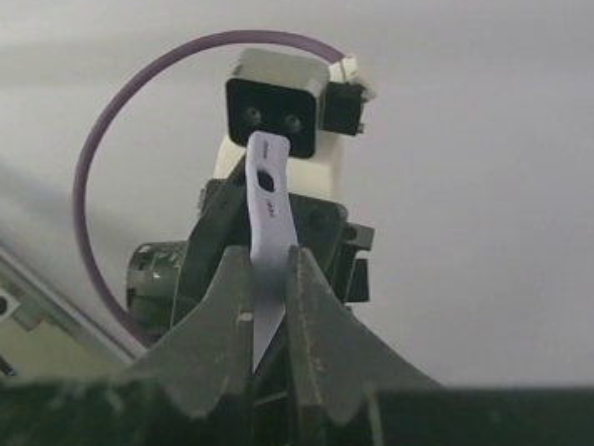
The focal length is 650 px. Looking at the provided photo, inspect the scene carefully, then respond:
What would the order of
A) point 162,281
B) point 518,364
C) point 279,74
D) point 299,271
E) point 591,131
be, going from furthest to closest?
point 518,364
point 591,131
point 162,281
point 279,74
point 299,271

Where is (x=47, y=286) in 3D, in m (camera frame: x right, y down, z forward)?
(-0.311, 0.079, 0.808)

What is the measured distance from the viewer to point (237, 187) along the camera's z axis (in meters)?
0.267

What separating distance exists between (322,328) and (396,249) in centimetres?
59.6

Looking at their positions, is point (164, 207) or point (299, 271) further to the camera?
point (164, 207)

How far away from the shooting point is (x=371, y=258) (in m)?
0.697

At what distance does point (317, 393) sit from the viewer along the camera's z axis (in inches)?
2.80

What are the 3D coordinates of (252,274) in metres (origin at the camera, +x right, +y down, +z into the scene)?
(-0.009, 0.010, 0.126)

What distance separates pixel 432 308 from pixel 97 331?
1.355ft

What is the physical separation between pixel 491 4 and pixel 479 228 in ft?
0.718

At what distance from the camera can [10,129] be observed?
0.716 m

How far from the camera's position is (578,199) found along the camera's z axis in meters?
0.615

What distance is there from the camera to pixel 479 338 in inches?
28.17

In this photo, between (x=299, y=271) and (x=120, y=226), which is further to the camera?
(x=120, y=226)

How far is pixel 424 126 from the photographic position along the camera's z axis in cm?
61.5

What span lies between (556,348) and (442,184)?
0.223m

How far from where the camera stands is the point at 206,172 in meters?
0.692

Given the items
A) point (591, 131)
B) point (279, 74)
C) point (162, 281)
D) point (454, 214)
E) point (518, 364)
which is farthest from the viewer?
point (518, 364)

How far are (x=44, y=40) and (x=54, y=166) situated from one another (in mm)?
144

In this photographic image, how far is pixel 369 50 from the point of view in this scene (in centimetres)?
59.1

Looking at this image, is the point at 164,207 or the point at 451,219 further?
the point at 164,207

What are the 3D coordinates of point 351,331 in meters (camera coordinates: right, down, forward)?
(0.008, 0.016, 0.095)

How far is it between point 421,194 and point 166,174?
0.273 m
